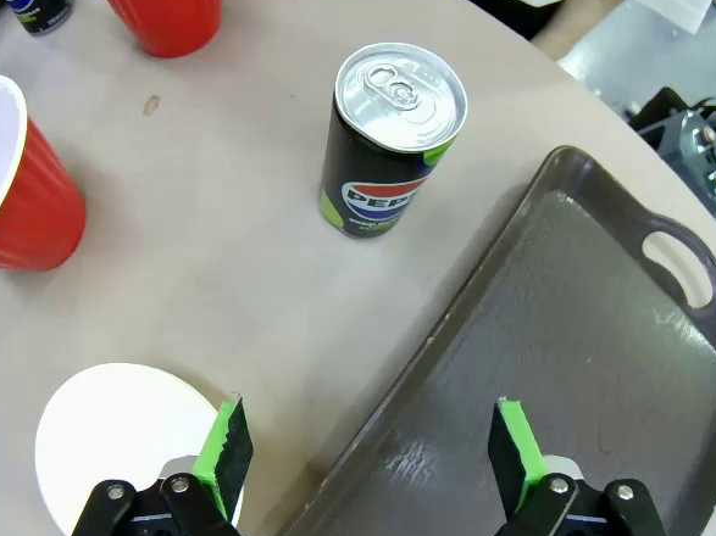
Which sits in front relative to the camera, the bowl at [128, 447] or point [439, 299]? I'd say the bowl at [128, 447].
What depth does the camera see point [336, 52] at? It's roughly 29 cm from the lens.
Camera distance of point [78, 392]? About 18 cm from the camera.
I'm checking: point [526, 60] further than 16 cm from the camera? yes
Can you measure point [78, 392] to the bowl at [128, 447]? About 4 cm apart.
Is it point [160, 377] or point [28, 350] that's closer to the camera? It's point [160, 377].
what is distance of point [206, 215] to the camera It's roughly 25 cm from the lens.
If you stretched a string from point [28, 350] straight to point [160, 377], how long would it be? Just about 12 cm.
